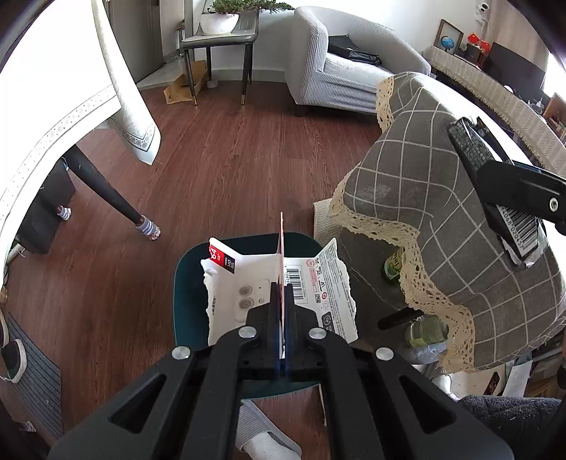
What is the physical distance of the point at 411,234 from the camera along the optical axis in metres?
0.240

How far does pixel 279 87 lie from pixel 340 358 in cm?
161.5

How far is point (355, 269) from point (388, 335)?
0.566 feet

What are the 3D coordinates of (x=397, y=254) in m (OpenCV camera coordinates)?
(0.241, 0.041, 0.405)

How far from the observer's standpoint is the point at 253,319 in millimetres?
91

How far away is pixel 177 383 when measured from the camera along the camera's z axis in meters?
0.049

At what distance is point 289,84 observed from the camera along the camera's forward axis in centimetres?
97.6

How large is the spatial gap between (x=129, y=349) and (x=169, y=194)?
1.751 ft

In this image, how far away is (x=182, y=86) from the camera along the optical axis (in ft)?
3.860

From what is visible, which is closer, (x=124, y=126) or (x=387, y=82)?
(x=387, y=82)

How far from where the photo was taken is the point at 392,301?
43.7cm

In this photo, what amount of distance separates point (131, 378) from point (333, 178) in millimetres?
961

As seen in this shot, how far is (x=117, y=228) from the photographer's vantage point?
0.602 meters

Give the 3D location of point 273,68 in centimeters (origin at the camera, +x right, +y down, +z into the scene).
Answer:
(-5.8, -120.7, 124.0)

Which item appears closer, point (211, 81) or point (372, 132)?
point (372, 132)

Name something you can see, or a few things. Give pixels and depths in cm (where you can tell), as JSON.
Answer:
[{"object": "wood floor", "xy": [230, 170], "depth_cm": 78.0}, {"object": "dark teal bin", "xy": [184, 283], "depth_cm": 29.3}, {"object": "grey checked cloth", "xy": [442, 198], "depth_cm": 18.3}, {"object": "green bottle", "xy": [393, 265], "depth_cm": 41.6}, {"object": "torn white card", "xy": [283, 283]}]

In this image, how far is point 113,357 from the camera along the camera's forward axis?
15.55 inches

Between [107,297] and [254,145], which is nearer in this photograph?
[107,297]
